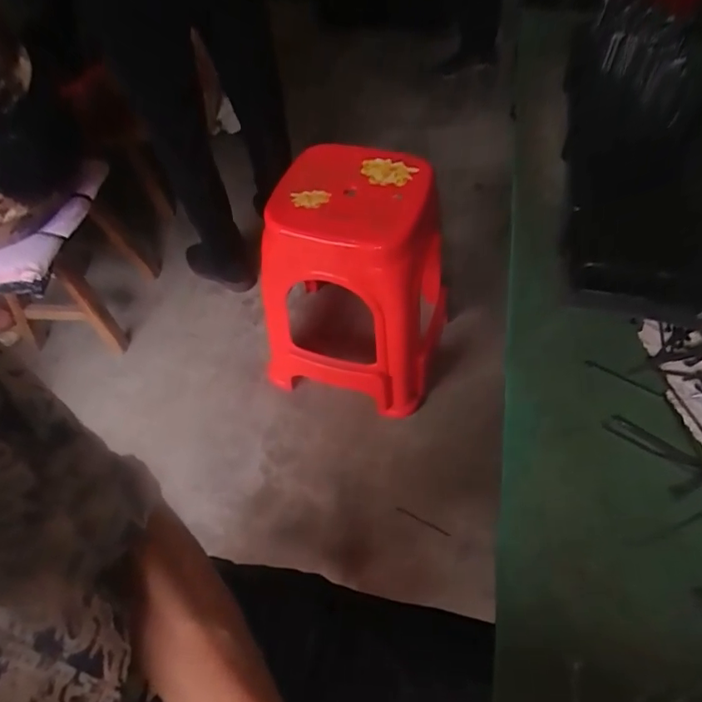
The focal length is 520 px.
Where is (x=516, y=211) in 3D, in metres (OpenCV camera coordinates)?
(0.200, -0.168, 0.620)

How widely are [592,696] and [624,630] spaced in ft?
0.191

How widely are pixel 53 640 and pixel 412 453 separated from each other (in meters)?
0.851

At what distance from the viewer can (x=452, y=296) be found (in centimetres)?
127.7

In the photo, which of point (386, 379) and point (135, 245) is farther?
point (135, 245)

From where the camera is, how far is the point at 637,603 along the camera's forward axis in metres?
0.422

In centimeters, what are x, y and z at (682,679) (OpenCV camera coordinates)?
(25.0, 24.7, 38.9)

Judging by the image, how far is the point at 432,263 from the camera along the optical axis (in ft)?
4.656

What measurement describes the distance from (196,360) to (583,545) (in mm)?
1224

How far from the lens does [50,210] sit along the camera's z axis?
1.104 m

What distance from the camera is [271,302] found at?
1074 millimetres

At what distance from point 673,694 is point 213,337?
1.316 m

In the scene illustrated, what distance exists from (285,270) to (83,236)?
74.3 cm

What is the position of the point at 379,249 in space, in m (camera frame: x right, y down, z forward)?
(0.049, -0.175, 0.886)

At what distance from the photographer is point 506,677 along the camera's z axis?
391mm

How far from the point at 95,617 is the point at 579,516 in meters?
0.386

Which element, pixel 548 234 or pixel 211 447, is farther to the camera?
pixel 211 447

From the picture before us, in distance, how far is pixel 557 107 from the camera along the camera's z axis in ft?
2.473

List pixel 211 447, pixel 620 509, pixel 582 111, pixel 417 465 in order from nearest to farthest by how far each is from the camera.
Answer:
pixel 620 509, pixel 582 111, pixel 417 465, pixel 211 447

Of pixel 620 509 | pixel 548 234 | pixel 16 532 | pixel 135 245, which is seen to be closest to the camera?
pixel 16 532

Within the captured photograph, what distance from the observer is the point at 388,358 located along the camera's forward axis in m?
1.064

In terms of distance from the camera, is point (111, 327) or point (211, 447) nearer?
point (211, 447)

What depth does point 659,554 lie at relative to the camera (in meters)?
0.441
